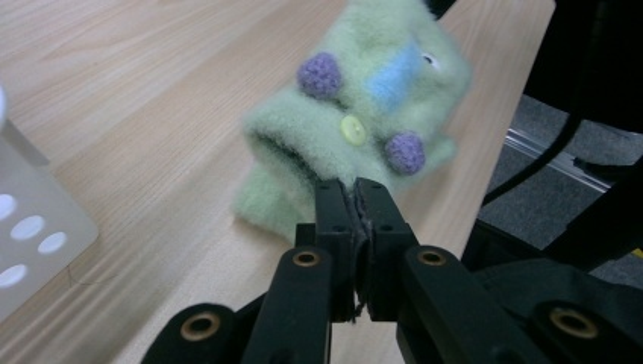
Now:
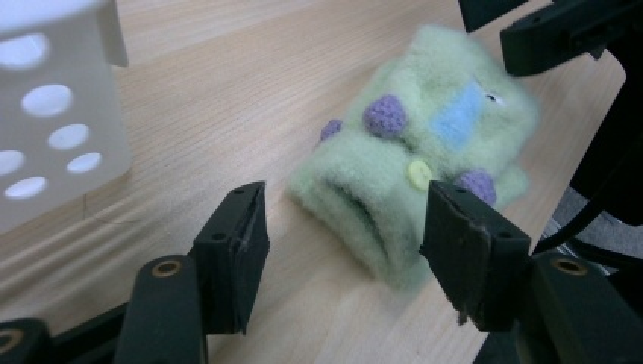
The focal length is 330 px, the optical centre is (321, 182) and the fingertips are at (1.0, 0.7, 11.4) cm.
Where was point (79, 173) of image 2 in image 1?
[53, 252]
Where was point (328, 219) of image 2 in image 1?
[275, 224]
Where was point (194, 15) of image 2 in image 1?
[128, 88]
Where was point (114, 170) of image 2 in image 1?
[84, 240]
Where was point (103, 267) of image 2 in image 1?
[95, 321]
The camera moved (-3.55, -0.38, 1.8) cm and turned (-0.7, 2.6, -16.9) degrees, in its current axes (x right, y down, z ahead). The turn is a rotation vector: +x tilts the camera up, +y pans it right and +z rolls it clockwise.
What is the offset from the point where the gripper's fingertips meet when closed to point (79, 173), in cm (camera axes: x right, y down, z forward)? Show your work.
Same point in image 1: (53, 252)
Lens distortion: small
With the camera's turn undone = (53, 252) rotated by (0.7, -2.6, 16.9) degrees = (19, 164)
Parallax in x = 19 - 79 = -60 px
Pixels from centre = 19 - 321 = -302 px
Depth = (focal length * move right - pixels from centre * move ahead) / parallax = (330 * (-3.55) - (-302) * 1.8) / (-60) = (-1171.5 - (-543.6)) / (-60) = -627.9 / (-60) = 10.5 cm
Right of the camera = (x - centre x) * depth / focal length = (79 - 321) * 10.5 / 330 = -7.7 cm
Down from the camera = (y - centre y) * depth / focal length = (173 - 182) * 10.5 / 330 = -0.3 cm
From the fingertips = (right, down, depth) - fingertips = (-7.7, -0.3, 10.5) - (1.0, 0.7, 11.4) = (-8.7, -1.0, -0.9) cm
Would closing now pinch that exact spot? no
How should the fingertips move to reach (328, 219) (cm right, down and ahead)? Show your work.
Same point in image 1: (275, 224)
Lens distortion: small
With the camera's turn undone = (275, 224) rotated by (0.7, -2.6, 16.9) degrees = (250, 203)
Parallax in x = 250 - 328 = -78 px
Pixels from centre = 250 - 321 = -71 px
Depth = (focal length * move right - pixels from centre * move ahead) / parallax = (330 * (-3.55) - (-71) * 1.8) / (-78) = (-1171.5 - (-127.8)) / (-78) = -1043.7 / (-78) = 13.4 cm
Right of the camera = (x - centre x) * depth / focal length = (328 - 321) * 13.4 / 330 = 0.3 cm
Down from the camera = (y - centre y) * depth / focal length = (219 - 182) * 13.4 / 330 = 1.5 cm
From the fingertips = (right, down, depth) - fingertips = (0.3, 1.5, 13.4) - (1.0, 0.7, 11.4) = (-0.7, 0.8, 2.0) cm
Would closing now pinch that exact spot? no
